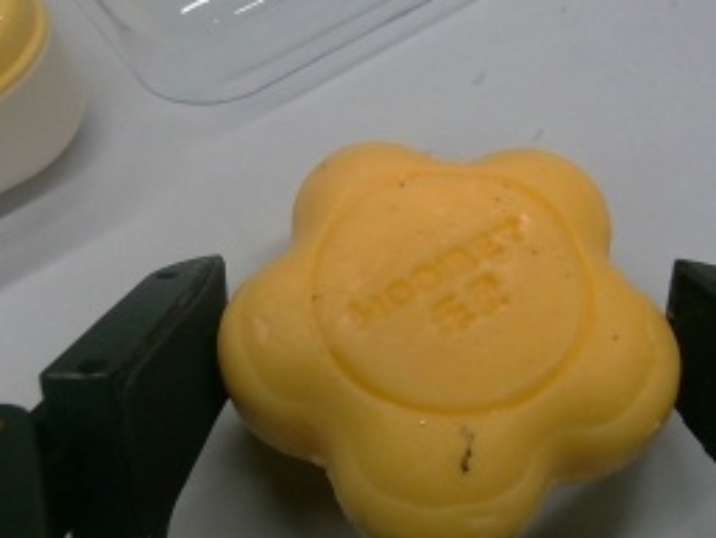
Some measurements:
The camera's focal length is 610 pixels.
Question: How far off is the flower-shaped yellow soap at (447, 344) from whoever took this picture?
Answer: Depth: 6.8 cm.

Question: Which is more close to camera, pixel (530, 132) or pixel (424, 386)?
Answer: Going with pixel (424, 386).

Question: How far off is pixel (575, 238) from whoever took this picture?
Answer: I'd say 7.3 cm.

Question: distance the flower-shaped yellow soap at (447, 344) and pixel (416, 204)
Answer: I'd say 2.1 cm.

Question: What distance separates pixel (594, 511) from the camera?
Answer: Roughly 9.8 cm.

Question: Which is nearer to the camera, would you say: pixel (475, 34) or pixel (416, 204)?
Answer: Pixel (416, 204) is nearer.

